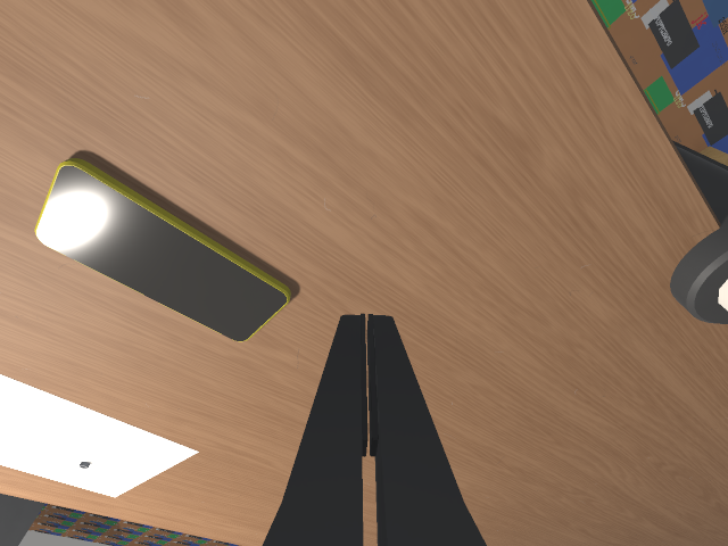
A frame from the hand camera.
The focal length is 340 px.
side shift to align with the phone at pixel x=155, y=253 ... Left 14.2 cm
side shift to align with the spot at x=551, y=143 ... Right 10.7 cm
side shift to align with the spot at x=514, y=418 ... Right 16.9 cm
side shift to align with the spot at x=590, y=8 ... Right 10.5 cm
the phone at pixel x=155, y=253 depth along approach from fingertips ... 11.7 cm
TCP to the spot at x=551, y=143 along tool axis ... 12.0 cm
